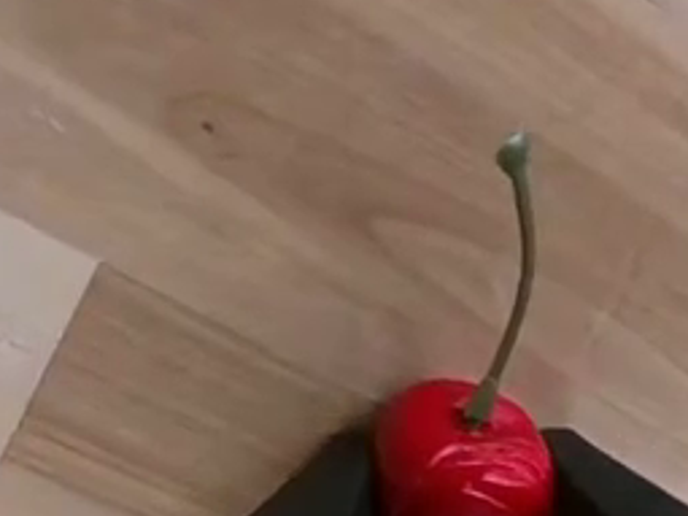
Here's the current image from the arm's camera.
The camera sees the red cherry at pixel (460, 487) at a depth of 8.8cm.
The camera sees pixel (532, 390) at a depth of 10.5cm.
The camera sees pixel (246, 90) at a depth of 9.1cm.
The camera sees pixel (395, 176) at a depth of 9.4cm.
